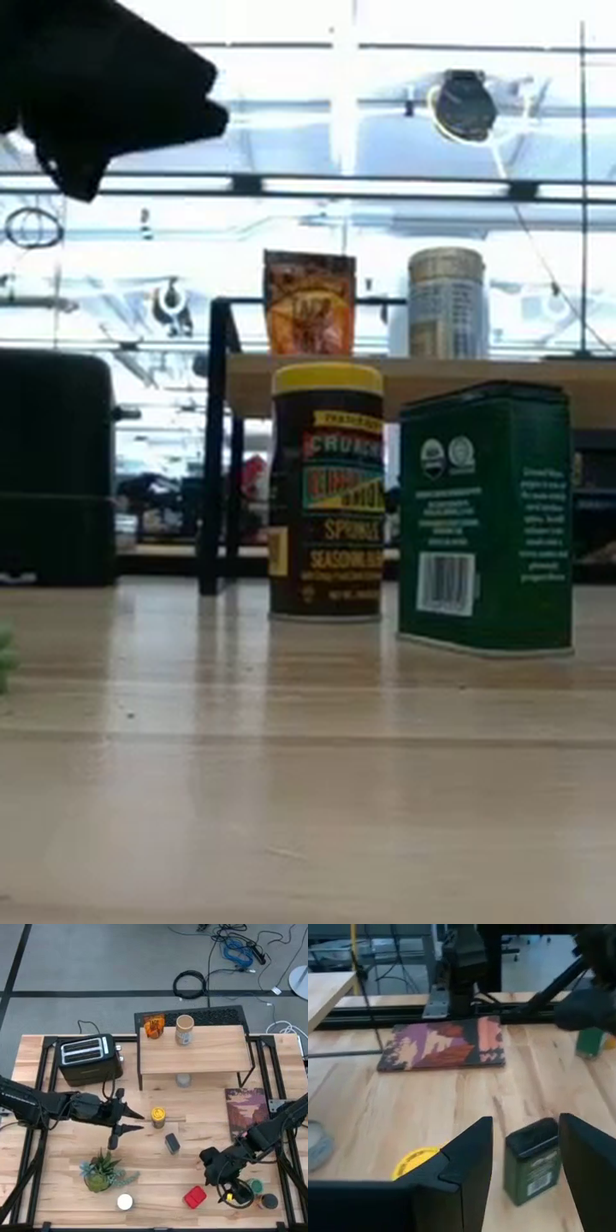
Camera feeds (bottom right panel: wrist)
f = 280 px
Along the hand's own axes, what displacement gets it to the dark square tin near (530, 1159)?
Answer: right: 1.6 cm, down: 9.3 cm and forward: 10.9 cm
